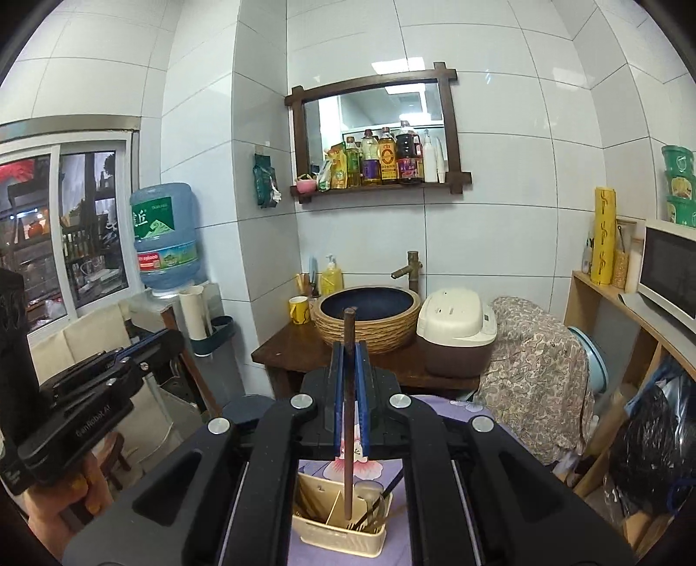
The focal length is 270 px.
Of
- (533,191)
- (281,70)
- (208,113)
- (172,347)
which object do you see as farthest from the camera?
(281,70)

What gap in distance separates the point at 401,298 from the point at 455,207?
0.43 m

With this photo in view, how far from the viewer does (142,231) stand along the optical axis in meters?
0.72

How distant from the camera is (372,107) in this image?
0.98 m

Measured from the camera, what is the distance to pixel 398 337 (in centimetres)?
82.0

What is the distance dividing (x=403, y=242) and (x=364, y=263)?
0.20 metres

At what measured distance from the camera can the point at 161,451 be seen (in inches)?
34.20

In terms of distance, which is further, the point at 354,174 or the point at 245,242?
the point at 354,174

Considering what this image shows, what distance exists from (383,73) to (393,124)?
241mm

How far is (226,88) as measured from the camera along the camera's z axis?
2.388 feet

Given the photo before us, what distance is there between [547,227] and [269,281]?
46.65 inches

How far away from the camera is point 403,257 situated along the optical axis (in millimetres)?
1125

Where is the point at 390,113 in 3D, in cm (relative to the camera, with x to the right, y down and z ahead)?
(17.8, -70.8, 96.7)

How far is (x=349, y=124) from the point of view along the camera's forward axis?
1038 millimetres

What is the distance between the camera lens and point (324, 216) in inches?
46.80

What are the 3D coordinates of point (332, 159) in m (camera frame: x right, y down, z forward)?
(-0.067, -0.497, 1.019)

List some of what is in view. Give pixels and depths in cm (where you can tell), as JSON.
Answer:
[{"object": "cream perforated plastic utensil caddy", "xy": [338, 523]}, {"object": "purple floral tablecloth", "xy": [392, 473]}, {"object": "metal spoon", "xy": [370, 492], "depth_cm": 25.3}]
